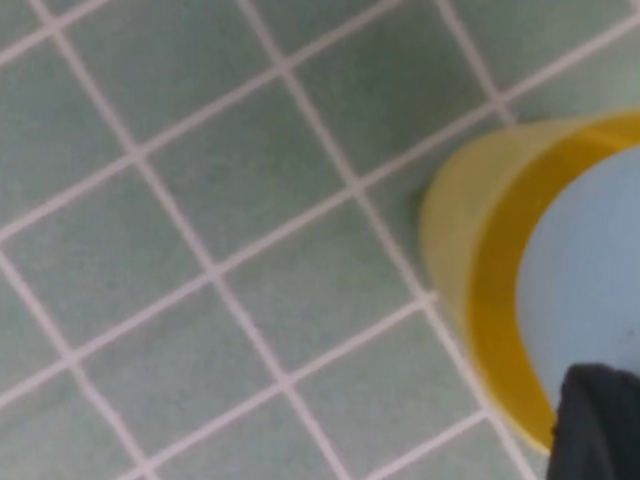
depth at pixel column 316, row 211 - 25.1 centimetres
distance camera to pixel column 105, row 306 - 25.0 centimetres
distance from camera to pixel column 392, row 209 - 25.3 centimetres
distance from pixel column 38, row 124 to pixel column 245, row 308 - 7.5 centimetres
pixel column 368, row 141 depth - 24.9 centimetres
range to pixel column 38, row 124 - 24.1 centimetres
